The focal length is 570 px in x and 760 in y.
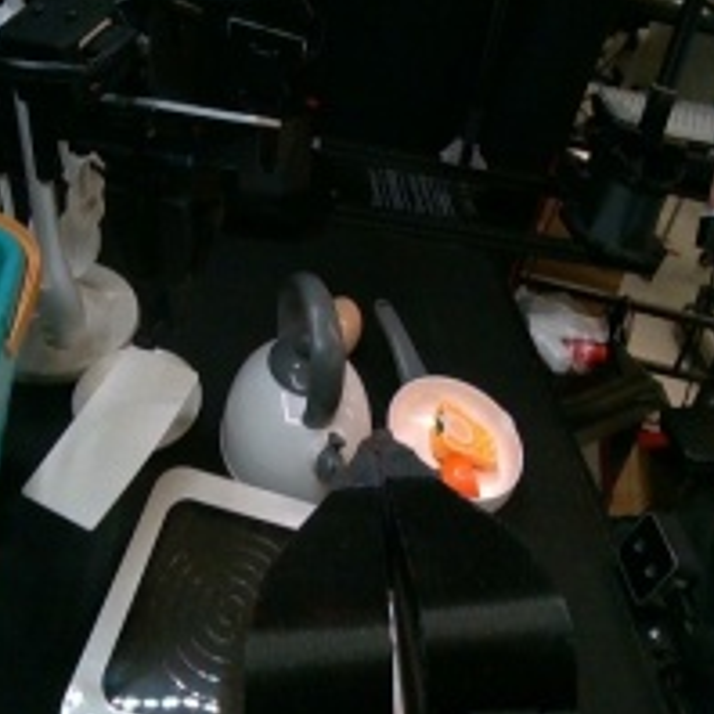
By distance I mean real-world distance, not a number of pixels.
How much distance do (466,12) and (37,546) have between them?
0.72 m

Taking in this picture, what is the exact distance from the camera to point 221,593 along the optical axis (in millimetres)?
348

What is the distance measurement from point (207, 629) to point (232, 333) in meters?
0.25

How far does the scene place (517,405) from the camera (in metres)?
0.55

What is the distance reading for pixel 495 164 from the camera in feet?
2.92

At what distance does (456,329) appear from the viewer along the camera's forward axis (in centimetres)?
61.4

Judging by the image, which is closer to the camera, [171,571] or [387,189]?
[171,571]

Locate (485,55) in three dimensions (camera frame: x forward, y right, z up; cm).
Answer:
(80.8, 18.2, 32.1)

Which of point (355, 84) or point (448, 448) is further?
point (355, 84)

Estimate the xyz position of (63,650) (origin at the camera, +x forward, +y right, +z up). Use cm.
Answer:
(33.0, -17.4, -13.1)

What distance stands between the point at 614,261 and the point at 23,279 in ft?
2.40

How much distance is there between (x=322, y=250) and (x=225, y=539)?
346 millimetres

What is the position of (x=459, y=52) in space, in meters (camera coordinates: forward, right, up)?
(0.815, 0.148, 0.327)

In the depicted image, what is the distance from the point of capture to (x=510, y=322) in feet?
2.10

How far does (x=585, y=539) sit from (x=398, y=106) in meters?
0.56

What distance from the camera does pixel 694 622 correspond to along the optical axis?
0.40m

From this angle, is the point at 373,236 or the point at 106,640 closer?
the point at 106,640

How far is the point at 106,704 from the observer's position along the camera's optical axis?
11.65 inches

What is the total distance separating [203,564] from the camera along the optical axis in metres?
0.36

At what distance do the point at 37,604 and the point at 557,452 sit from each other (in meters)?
0.42

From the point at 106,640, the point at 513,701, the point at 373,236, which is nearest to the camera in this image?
the point at 513,701

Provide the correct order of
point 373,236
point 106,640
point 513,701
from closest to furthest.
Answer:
point 513,701, point 106,640, point 373,236

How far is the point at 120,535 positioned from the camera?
1.257 ft
